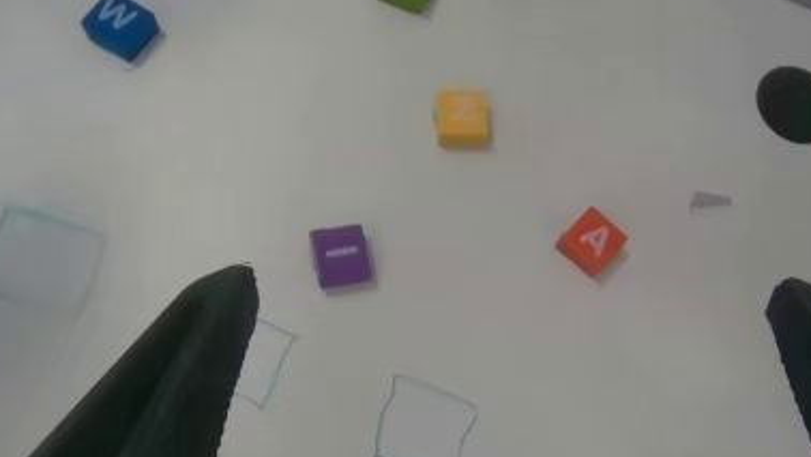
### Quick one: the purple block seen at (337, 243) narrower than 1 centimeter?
Nope.

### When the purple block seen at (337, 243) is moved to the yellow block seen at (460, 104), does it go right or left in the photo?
Right.

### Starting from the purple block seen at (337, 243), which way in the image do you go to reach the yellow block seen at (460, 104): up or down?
Up.

